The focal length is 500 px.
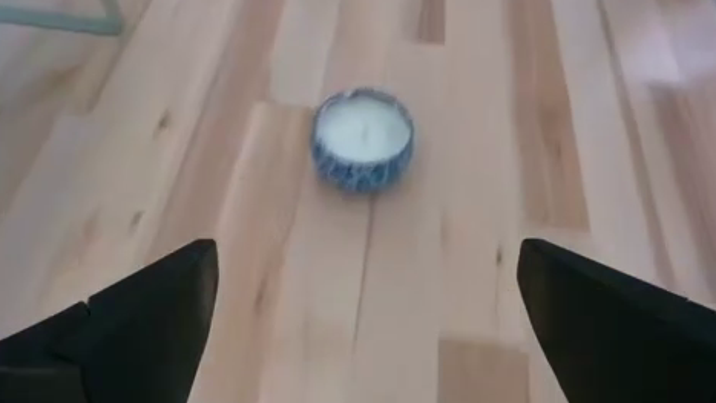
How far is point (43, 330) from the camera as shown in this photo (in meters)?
0.064

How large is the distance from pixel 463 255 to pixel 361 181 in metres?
0.077

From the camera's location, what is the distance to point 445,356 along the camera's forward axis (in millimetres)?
276

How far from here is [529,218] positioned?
32.7 cm

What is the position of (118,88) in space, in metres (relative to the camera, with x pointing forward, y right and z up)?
(0.364, -0.183, 0.087)

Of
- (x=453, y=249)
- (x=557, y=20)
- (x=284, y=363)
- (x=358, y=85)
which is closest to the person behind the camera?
(x=284, y=363)

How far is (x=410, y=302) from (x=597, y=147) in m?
0.183

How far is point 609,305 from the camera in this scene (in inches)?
3.20

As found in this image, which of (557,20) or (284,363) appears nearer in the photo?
(284,363)

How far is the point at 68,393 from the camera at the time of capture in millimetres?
55

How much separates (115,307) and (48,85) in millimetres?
369

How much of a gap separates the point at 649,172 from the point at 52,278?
0.391m

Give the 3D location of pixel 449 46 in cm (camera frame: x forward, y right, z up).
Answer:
(40.8, 7.5, 12.8)

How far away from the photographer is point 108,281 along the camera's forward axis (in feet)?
0.929

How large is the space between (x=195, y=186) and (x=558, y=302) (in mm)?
271

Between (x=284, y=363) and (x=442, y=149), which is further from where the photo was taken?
(x=442, y=149)

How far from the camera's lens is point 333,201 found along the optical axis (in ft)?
1.060

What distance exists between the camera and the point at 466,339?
28.2 cm

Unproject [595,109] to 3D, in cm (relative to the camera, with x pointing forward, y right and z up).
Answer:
(38.0, 17.8, 7.0)

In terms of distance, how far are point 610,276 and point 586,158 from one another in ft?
0.965

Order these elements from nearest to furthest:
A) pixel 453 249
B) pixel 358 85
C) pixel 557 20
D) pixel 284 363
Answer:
pixel 284 363 < pixel 453 249 < pixel 358 85 < pixel 557 20

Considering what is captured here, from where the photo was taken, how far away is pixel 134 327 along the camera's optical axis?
2.72 inches

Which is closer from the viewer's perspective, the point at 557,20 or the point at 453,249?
the point at 453,249
